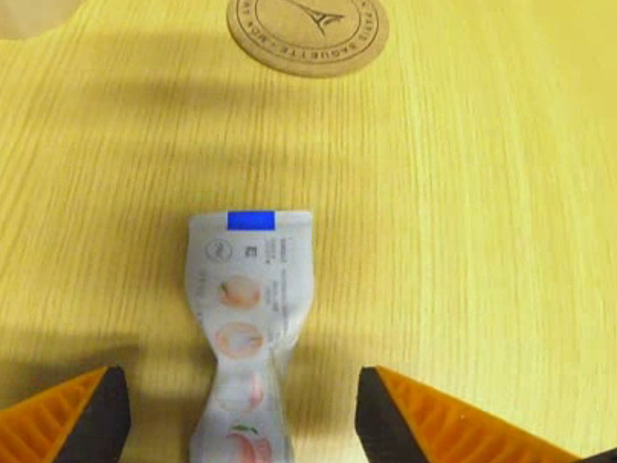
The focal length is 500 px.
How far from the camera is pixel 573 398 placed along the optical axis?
7.76 inches

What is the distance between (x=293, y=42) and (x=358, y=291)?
14.5 cm

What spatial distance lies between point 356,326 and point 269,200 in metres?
0.07

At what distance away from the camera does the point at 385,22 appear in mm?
250

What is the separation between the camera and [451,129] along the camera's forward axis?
23.3 cm

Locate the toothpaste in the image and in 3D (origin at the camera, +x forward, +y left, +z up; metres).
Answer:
(240, 384), at (0.159, 0.021, -0.060)

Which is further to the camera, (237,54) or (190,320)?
(237,54)

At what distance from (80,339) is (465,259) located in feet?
0.55

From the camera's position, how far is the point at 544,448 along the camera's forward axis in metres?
0.10

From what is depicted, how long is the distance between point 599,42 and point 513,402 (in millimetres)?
273

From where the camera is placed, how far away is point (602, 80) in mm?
266

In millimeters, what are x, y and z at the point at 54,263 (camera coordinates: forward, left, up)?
(184, 105, -18)

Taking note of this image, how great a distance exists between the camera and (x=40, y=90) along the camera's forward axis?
21.0 centimetres

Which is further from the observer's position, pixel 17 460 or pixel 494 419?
pixel 494 419

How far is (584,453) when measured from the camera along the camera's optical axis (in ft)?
0.62

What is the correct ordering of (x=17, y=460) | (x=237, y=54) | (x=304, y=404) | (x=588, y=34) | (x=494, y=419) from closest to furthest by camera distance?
(x=17, y=460), (x=494, y=419), (x=304, y=404), (x=237, y=54), (x=588, y=34)

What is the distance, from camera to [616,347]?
0.684 feet

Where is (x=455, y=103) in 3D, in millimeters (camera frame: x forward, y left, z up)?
(239, -79, 73)
